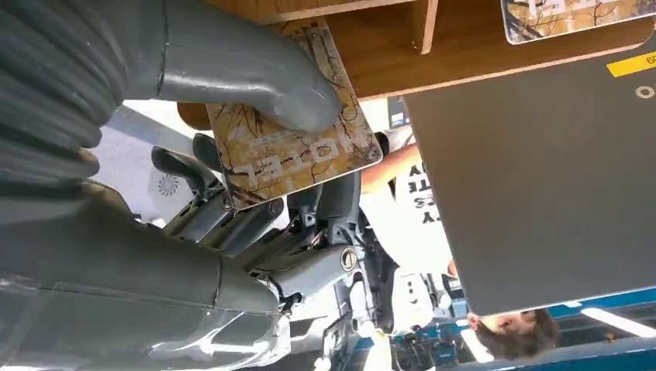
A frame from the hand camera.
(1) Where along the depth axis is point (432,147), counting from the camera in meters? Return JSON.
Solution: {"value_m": 0.265}
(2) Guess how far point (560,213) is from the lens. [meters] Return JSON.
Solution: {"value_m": 0.224}
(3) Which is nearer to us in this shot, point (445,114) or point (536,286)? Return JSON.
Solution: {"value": "point (536,286)"}
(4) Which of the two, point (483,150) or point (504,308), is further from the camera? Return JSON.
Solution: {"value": "point (483,150)"}
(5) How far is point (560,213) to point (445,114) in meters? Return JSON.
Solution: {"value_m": 0.110}
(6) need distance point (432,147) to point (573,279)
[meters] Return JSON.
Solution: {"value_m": 0.129}
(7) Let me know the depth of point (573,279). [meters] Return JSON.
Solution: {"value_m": 0.209}
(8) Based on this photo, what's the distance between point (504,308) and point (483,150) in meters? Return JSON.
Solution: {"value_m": 0.113}
